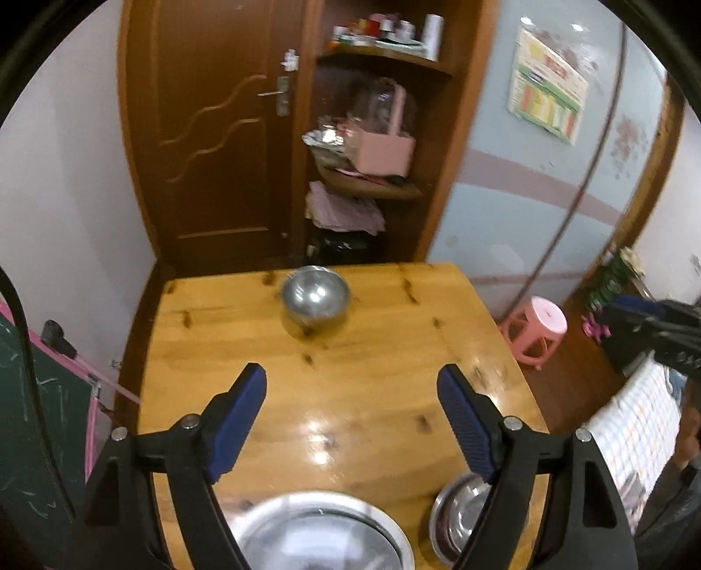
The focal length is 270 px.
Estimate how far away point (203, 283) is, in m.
0.489
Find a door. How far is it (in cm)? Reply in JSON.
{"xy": [215, 132], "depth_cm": 94.9}
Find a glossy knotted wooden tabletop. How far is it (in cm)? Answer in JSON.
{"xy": [377, 351], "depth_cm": 43.7}
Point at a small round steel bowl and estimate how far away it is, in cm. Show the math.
Position in the image: (314, 296)
Endpoints: (285, 307), (345, 281)
Apparent span = √((345 - 285)² + (307 - 281)²) = 65 px
True span ≈ 11.0 cm
Depth = focal length · true span / apparent span = 270 · 11.0 / 65 = 45.7 cm
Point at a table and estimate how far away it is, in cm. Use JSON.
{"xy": [359, 395], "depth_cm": 38.1}
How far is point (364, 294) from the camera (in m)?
0.522
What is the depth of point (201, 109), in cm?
84.4
